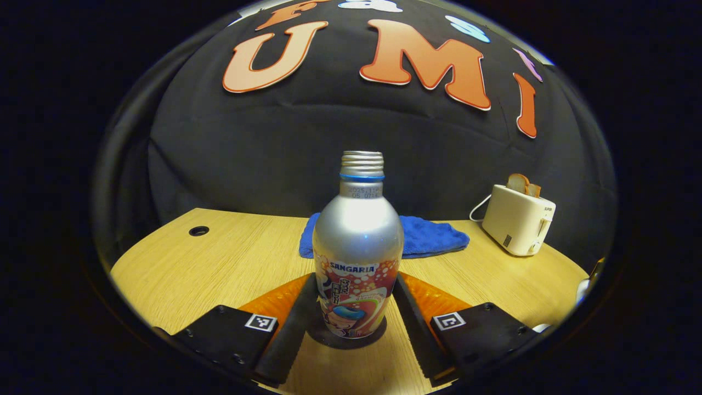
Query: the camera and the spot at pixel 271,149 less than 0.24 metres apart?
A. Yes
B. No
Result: B
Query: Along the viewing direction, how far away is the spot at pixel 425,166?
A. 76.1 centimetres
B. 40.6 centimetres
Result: B
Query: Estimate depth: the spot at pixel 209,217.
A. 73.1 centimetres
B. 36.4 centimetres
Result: B
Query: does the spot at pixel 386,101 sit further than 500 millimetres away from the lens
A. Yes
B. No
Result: B
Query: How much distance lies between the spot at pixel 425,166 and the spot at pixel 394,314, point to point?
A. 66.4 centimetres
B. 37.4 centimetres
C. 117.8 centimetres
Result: B
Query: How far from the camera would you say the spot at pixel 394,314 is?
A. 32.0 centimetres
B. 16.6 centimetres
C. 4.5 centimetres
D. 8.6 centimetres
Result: B
